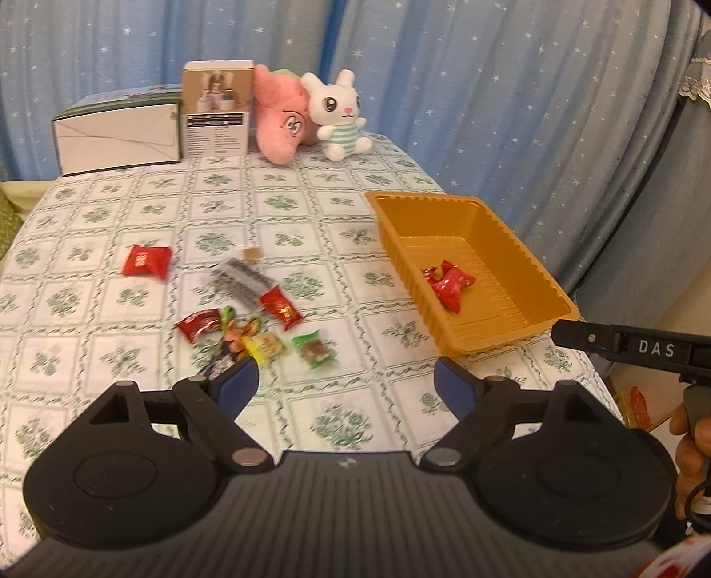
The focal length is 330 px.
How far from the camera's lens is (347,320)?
363 millimetres

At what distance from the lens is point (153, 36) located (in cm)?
59.3

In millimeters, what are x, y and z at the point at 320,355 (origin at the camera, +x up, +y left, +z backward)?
(-70, 26, -310)

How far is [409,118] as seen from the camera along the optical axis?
2.860 ft

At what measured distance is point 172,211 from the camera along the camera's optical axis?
17.22 inches

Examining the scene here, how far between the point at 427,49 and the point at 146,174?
760 mm

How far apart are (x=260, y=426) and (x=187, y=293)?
175mm

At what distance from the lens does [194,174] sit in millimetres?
525

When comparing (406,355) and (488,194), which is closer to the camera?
(406,355)

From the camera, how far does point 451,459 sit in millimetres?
59

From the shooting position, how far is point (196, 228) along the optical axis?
424 millimetres

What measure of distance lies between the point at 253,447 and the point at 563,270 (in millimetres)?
1482

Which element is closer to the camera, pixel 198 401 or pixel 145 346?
pixel 198 401

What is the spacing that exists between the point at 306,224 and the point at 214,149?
28.7cm

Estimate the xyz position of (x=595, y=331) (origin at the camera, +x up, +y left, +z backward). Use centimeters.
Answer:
(-3.1, -15.5, -16.3)

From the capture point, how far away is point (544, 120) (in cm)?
85.1

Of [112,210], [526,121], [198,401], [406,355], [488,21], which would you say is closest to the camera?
[198,401]

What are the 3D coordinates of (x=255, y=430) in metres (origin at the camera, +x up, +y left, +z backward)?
(-0.126, 0.078, -0.255)

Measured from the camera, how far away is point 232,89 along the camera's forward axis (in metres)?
0.508

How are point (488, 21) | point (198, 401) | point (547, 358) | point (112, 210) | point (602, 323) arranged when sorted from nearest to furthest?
point (198, 401) < point (547, 358) < point (112, 210) < point (488, 21) < point (602, 323)

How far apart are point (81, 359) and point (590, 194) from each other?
1397mm

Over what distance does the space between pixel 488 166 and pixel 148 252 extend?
3.204 feet

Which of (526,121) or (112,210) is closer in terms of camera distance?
(112,210)
